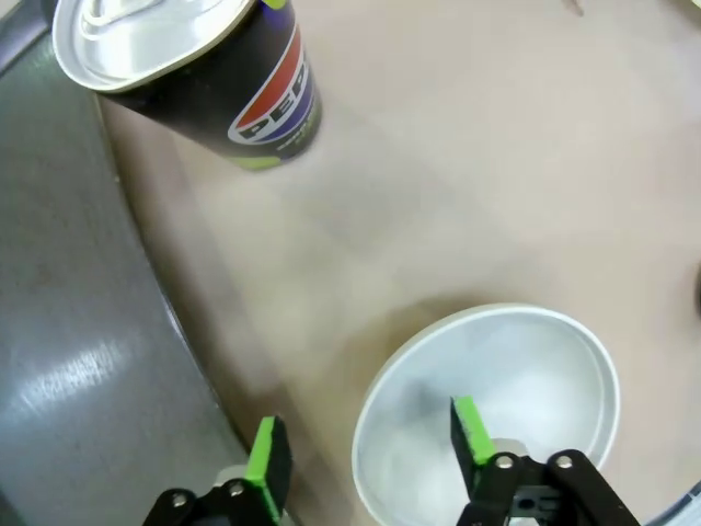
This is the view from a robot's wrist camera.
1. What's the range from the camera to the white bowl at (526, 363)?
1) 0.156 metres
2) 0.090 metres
1
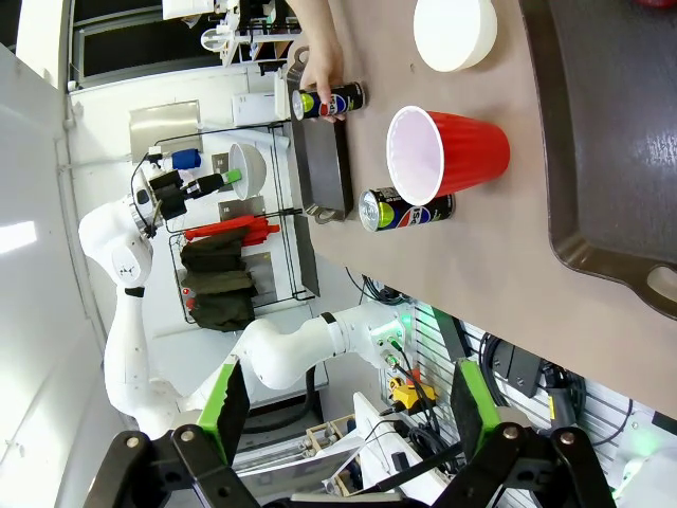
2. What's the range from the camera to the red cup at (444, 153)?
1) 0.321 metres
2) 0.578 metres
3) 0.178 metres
1
